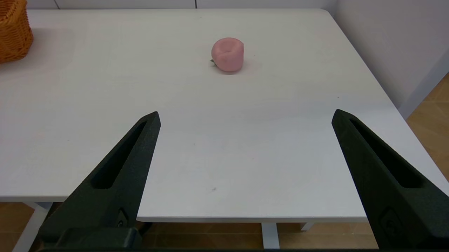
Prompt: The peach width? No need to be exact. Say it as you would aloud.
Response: Two inches.

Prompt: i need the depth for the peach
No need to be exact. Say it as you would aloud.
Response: Seventeen inches.

